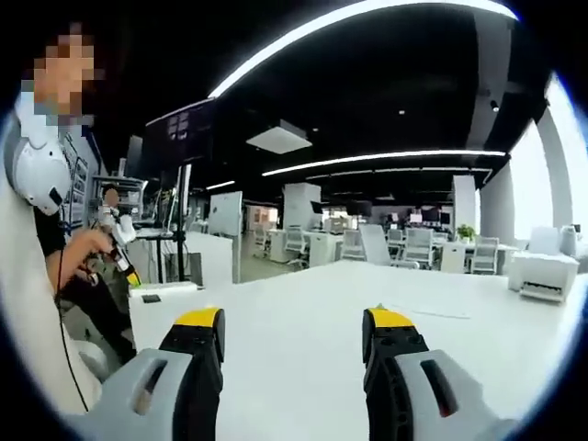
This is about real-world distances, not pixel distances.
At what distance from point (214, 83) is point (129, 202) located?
10.319 ft

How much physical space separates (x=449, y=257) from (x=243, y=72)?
362.5cm

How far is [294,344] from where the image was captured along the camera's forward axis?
315 mm

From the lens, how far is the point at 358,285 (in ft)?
2.28

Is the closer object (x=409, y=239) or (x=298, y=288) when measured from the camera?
(x=298, y=288)

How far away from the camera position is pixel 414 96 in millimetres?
1883

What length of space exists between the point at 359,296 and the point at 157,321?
0.58m

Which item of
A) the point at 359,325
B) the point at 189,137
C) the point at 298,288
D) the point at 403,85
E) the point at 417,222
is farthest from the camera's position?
the point at 417,222

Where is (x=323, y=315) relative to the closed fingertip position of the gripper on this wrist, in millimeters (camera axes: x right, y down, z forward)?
(65, 177, 315)

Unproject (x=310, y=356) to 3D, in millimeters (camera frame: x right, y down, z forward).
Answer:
(31, 230, 277)

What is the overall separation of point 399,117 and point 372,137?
2.988 ft

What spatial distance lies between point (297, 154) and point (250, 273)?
2976 mm

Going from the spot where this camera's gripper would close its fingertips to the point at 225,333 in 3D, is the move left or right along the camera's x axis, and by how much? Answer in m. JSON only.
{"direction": "left", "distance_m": 0.146}

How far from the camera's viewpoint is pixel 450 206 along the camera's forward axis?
4.35 m

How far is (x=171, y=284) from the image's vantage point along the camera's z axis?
508mm

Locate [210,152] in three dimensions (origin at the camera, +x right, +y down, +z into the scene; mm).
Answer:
(-403, -348, 842)

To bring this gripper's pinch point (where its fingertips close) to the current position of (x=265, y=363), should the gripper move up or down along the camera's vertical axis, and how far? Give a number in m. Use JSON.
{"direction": "down", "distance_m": 0.171}

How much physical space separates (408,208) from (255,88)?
498.5 cm

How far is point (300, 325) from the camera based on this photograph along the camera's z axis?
15.33 inches

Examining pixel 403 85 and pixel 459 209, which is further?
pixel 459 209

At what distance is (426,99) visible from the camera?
185.3cm

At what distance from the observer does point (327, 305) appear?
1.677 ft

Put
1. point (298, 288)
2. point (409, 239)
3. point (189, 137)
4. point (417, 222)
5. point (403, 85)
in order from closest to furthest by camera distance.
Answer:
point (298, 288)
point (189, 137)
point (403, 85)
point (409, 239)
point (417, 222)

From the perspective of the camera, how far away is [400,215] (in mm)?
5050

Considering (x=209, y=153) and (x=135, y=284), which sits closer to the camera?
(x=135, y=284)

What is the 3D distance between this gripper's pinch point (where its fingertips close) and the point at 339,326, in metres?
0.33

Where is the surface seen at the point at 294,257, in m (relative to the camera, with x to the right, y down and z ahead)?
(0.026, 0.799, 4.433)
